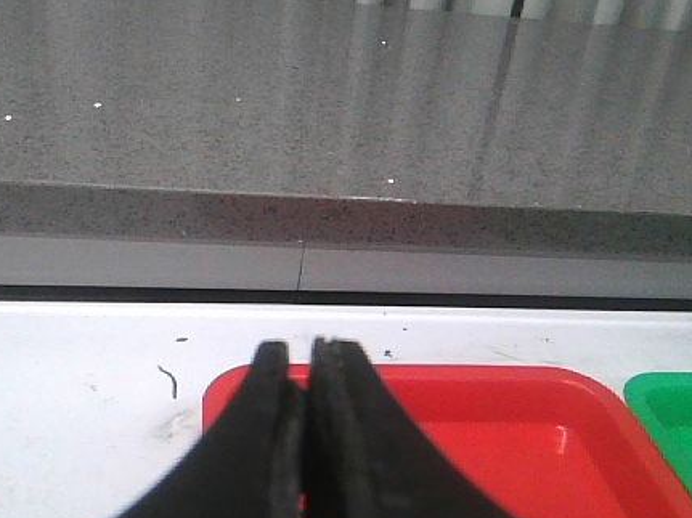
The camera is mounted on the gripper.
the spot at pixel <293, 284> depth value (inches): 24
depth to the spot at pixel <297, 401> (inches): 4
the spot at pixel <145, 515> to the spot at pixel <293, 284> dist (inches): 21
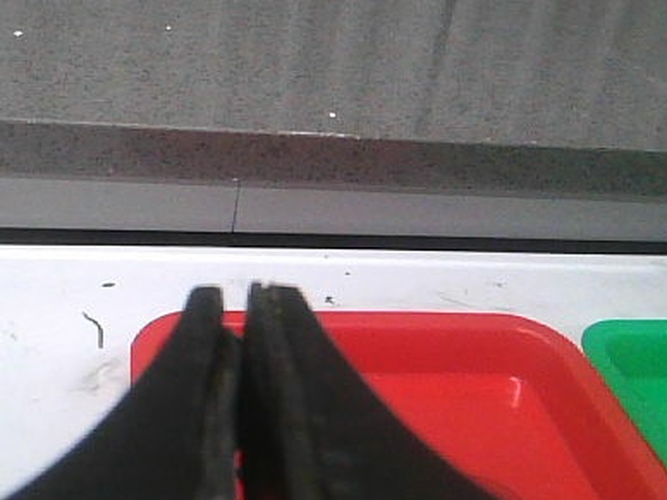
the spot at pixel <109, 131> depth value (inches): 21
depth to the spot at pixel <346, 435> (inches): 3
the spot at pixel <109, 131> to the spot at pixel <35, 329> dist (inches): 5
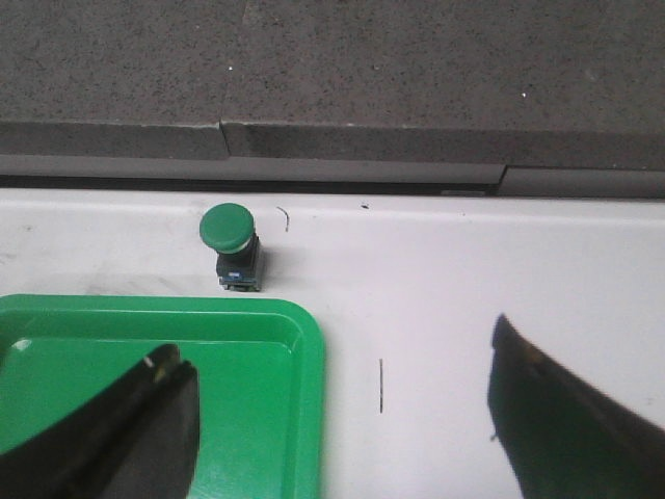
the spot at pixel <55, 287> depth value (inches): 16
depth to the spot at pixel <128, 149> (inches): 16
the spot at pixel <55, 287> to the spot at pixel <340, 239> dist (inches): 9
